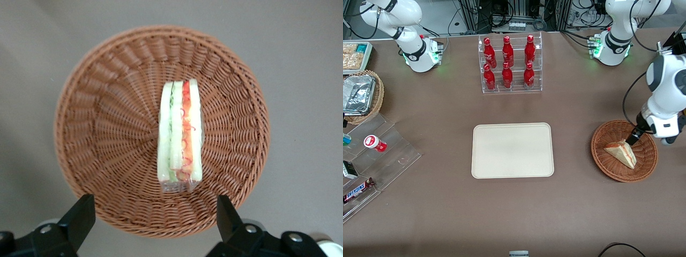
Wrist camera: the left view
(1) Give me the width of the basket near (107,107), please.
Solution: 292 mm
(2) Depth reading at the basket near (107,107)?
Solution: 319 mm
